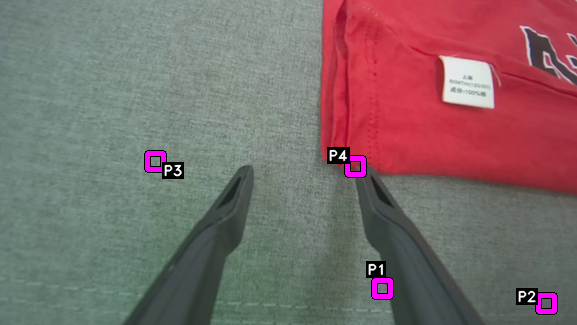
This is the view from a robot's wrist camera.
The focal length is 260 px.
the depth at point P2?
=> 109 millimetres from the camera.
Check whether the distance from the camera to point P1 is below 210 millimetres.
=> Yep.
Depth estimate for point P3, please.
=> The camera is 100 millimetres from point P3.
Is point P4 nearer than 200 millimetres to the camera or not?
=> Yep.
